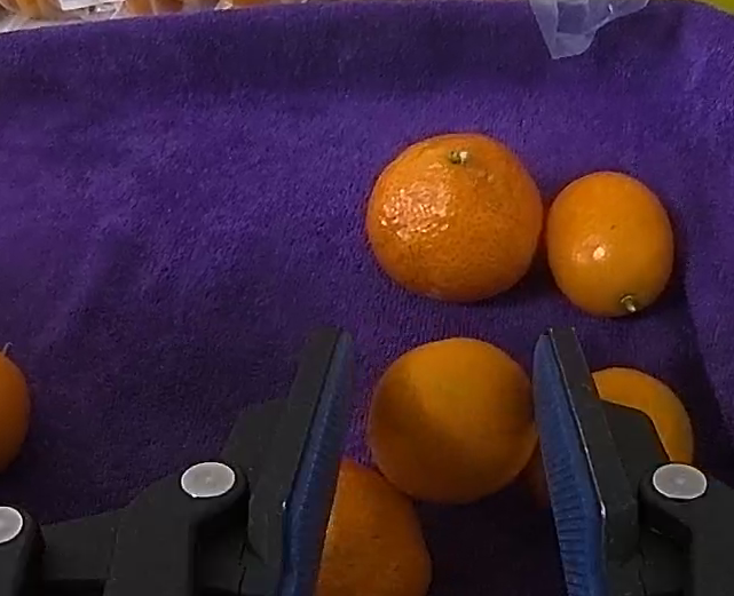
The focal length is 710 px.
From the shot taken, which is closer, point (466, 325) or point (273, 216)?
point (466, 325)

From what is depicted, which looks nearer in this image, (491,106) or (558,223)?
(558,223)

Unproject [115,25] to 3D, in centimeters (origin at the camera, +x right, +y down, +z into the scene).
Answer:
(-9.6, -9.7, 23.6)

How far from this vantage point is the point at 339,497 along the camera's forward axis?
0.124 metres

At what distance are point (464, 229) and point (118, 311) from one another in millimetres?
102

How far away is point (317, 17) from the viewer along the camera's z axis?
22.3 centimetres

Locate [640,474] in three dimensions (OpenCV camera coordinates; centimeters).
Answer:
(3.3, 2.3, 8.1)

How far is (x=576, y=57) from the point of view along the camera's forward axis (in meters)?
0.206

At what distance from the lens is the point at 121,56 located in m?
0.242

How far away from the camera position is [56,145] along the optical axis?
0.248 m

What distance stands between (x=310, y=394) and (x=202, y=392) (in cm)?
8.7

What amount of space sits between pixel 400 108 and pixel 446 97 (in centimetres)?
1.6

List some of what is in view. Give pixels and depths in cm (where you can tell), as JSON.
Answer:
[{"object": "small orange", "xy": [455, 415]}, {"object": "purple towel", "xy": [225, 144], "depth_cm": 23.4}]

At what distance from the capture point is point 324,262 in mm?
197

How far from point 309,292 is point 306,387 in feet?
0.312

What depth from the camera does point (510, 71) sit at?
217mm

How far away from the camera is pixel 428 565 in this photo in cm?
12.6
